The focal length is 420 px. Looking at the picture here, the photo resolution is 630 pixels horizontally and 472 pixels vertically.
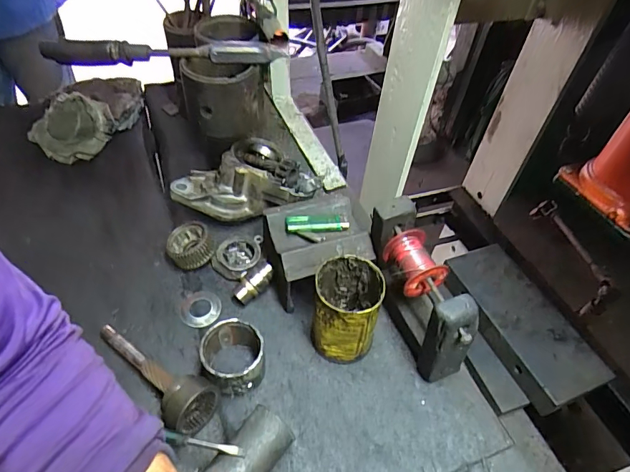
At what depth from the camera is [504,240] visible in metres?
1.014

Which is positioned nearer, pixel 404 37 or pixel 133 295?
pixel 133 295

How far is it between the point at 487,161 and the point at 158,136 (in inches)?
28.70

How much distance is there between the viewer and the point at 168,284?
0.569 meters

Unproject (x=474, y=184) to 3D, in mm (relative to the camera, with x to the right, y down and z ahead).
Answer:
(394, -126, 1047)

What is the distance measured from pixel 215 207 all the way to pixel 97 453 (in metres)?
0.380

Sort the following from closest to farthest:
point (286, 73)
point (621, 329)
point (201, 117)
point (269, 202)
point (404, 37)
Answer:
1. point (201, 117)
2. point (269, 202)
3. point (404, 37)
4. point (286, 73)
5. point (621, 329)

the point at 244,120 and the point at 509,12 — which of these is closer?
the point at 244,120

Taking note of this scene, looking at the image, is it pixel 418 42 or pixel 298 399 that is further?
pixel 418 42

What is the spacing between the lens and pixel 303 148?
73.2 centimetres

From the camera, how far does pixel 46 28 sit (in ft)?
3.738

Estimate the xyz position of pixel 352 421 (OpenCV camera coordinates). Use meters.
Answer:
(0.041, 0.202, 0.461)

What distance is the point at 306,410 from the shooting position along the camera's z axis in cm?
46.6

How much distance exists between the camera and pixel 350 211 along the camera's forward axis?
544mm

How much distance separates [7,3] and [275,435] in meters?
1.259

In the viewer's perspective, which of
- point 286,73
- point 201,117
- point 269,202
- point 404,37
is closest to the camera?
point 201,117

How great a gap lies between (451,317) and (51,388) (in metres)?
0.324

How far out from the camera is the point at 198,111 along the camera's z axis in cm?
51.4

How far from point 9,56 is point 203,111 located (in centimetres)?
100.6

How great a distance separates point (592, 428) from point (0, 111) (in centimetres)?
162.7

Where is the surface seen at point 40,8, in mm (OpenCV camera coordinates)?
(-721, -597, 1113)

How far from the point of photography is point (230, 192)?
1.987 feet

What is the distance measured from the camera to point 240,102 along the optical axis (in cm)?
51.0
